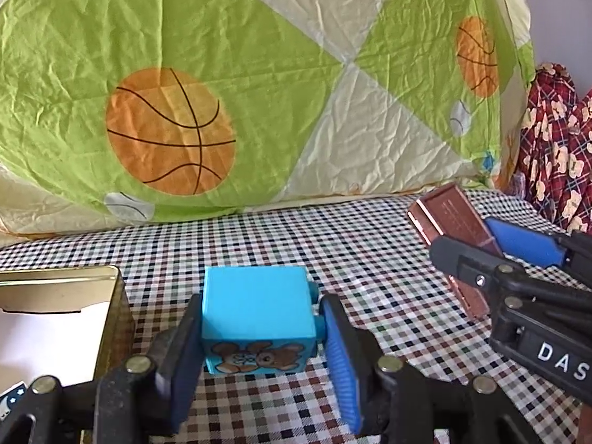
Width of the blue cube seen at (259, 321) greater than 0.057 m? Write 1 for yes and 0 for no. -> 0
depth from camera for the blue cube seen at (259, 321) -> It's roughly 0.103 m from the lens.
